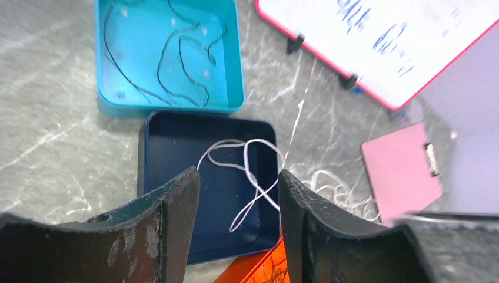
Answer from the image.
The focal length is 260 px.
| the blue tray at pixel <179, 135> from gripper fingertips (centimeters) | 24 |
| L/R of the shallow teal plastic tray at pixel <169, 51> w.r.t. gripper | left |
| fingers to the shallow teal plastic tray at pixel <169, 51> forward along the tool axis (centimeters) | 26 |
| L/R offset from the fingertips to the orange tray at pixel <252, 268> (centimeters; use signs: + is right) | 1 |
